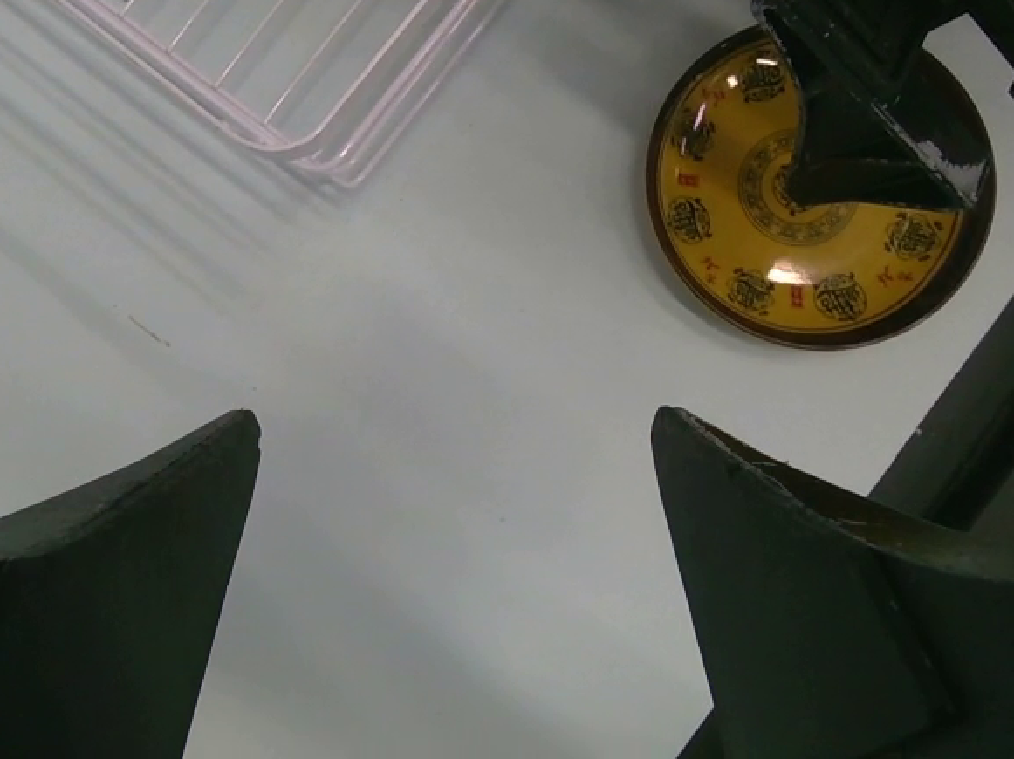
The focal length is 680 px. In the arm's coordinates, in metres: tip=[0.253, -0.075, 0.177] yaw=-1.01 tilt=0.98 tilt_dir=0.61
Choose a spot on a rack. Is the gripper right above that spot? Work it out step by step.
Rack: pixel (306, 34)
Where the gripper would land: (485, 419)
Error right in the image ≈ -0.086 m
Error up in the image ≈ 0.188 m
Image right, in the arm's axes = (cos(yaw), sin(yaw)) = (cos(-1.01), sin(-1.01)) = (0.532, -0.847)
Image up, in the arm's axes = (-sin(yaw), cos(yaw)) = (0.847, 0.532)
Move = error right × image right + error up × image up = -0.086 × (0.532, -0.847) + 0.188 × (0.847, 0.532) = (0.113, 0.173) m
Target = tip + move = (0.253, -0.075) + (0.113, 0.173) = (0.366, 0.098) m
Length of the move = √(0.113² + 0.173²) = 0.207 m
Lined up (within 0.02 m)? 0.207 ≥ 0.02, so no
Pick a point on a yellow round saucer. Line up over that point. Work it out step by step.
Yellow round saucer: pixel (842, 274)
Where the gripper would land: (485, 419)
Error right in the image ≈ 0.160 m
Error up in the image ≈ 0.063 m
Image right, in the arm's axes = (cos(yaw), sin(yaw)) = (cos(-1.01), sin(-1.01)) = (0.532, -0.847)
Image up, in the arm's axes = (-sin(yaw), cos(yaw)) = (0.847, 0.532)
Move = error right × image right + error up × image up = 0.160 × (0.532, -0.847) + 0.063 × (0.847, 0.532) = (0.138, -0.102) m
Target = tip + move = (0.253, -0.075) + (0.138, -0.102) = (0.391, -0.177) m
Length of the move = √(0.138² + (-0.102)²) = 0.172 m
Lined up before moving (within 0.02 m)? 0.172 ≥ 0.02, so no
